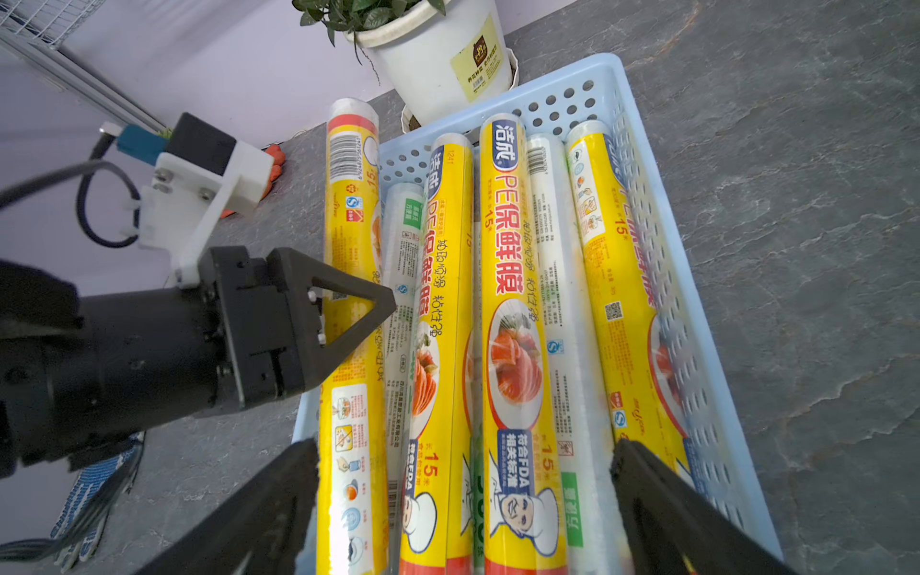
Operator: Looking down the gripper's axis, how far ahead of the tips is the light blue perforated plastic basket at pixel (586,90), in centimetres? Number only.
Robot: 24
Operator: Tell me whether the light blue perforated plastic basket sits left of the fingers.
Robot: nope
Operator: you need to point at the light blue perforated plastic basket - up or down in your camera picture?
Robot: up
